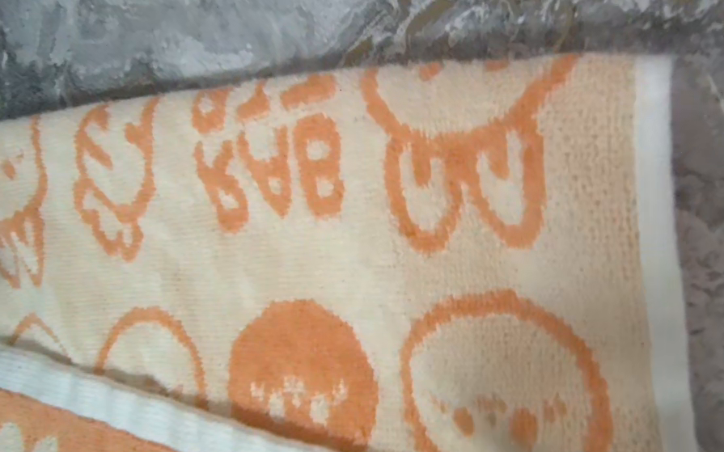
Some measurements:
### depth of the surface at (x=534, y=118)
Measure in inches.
4.1 inches, roughly.

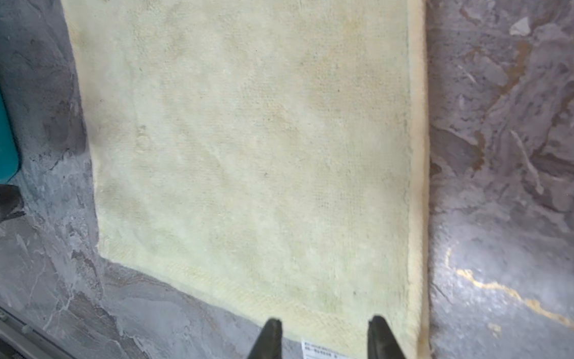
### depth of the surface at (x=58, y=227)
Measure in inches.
13.9 inches, roughly.

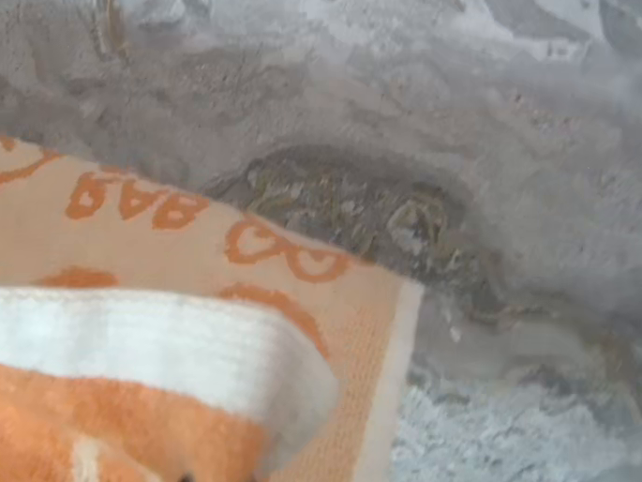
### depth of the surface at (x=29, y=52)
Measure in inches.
10.1 inches, roughly.

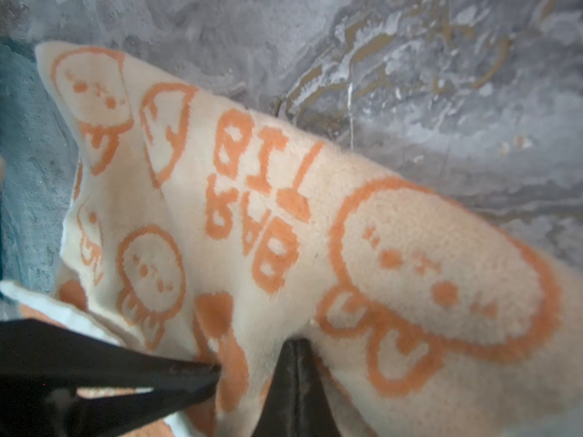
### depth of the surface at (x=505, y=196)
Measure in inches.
2.6 inches, roughly.

